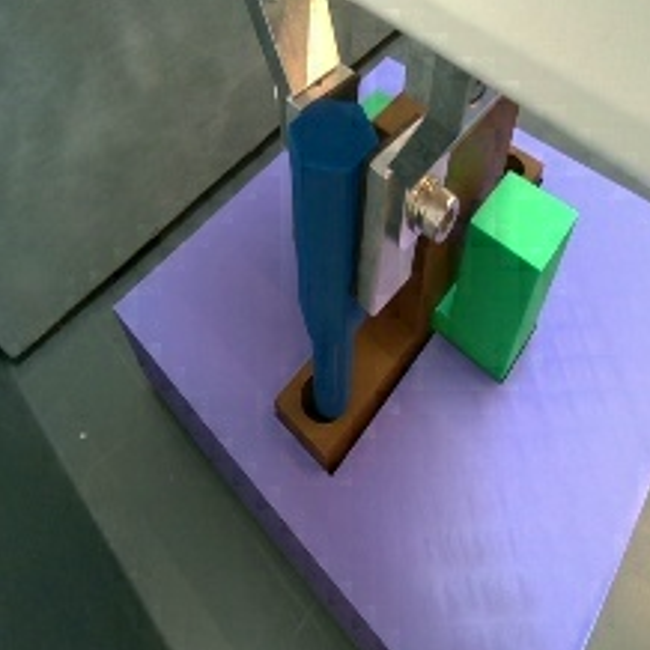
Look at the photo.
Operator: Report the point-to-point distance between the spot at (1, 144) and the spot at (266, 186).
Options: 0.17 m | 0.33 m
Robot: 0.17 m
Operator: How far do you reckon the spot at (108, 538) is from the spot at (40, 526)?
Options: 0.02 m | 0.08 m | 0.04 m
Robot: 0.04 m
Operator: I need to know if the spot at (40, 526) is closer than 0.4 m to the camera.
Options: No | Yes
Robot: Yes
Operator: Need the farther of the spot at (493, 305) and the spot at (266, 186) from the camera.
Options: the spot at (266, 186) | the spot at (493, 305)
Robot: the spot at (266, 186)
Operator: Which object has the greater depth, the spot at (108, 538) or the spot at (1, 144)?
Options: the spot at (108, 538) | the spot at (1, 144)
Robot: the spot at (1, 144)
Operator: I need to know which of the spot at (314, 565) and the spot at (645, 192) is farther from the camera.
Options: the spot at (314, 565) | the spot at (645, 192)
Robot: the spot at (645, 192)
